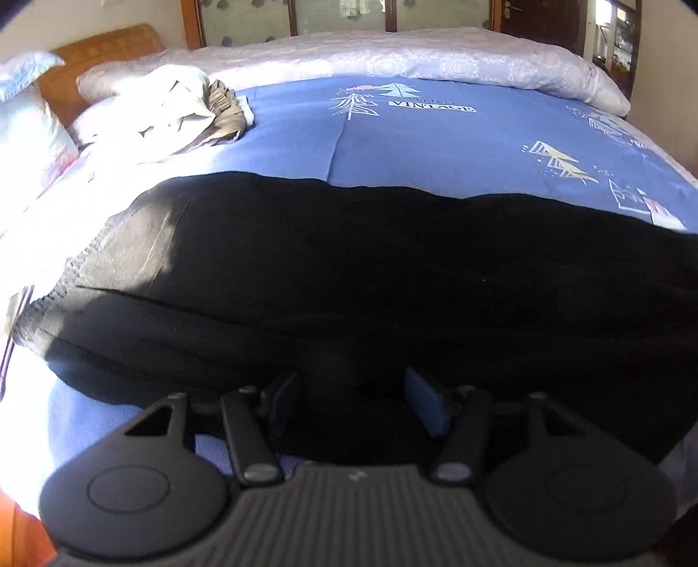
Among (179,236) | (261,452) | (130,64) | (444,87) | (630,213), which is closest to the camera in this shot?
(261,452)

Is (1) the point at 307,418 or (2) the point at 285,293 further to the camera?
(2) the point at 285,293

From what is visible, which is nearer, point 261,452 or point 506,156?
point 261,452

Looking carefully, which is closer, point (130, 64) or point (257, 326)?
point (257, 326)

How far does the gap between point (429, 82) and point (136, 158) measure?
66.2 centimetres

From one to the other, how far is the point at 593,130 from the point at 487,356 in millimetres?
676

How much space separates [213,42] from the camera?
1.518 m

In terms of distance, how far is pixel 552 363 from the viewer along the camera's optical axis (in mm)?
136

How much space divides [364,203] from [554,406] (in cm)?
18.0

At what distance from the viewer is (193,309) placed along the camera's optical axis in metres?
0.165

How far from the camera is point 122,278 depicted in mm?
177

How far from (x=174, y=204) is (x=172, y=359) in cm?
12.9

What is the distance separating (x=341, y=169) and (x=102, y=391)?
293 millimetres

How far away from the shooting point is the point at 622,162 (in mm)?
381

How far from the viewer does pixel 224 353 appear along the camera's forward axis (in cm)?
14.9

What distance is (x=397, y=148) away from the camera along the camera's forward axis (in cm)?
36.0

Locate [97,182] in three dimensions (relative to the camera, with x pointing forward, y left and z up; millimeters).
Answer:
(345, 387, 172)

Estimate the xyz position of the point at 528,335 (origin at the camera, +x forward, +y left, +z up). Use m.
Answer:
(0.148, -0.086, -0.019)

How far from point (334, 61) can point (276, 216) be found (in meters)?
0.715

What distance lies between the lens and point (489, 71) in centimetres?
63.4

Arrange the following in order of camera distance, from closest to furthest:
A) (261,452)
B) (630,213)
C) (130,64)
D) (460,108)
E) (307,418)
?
(261,452), (307,418), (630,213), (460,108), (130,64)

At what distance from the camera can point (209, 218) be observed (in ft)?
0.656

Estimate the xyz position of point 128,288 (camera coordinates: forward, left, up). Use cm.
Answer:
(17.1, 14.7, 0.6)
